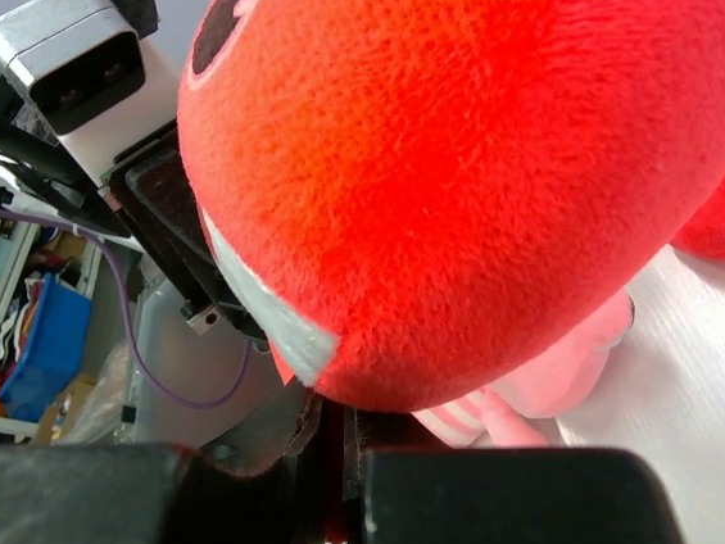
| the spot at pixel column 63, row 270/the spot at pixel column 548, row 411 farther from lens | The spot at pixel column 63, row 270. |
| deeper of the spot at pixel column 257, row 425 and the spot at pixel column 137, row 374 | The spot at pixel column 137, row 374. |
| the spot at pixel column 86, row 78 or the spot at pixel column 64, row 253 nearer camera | The spot at pixel column 86, row 78. |
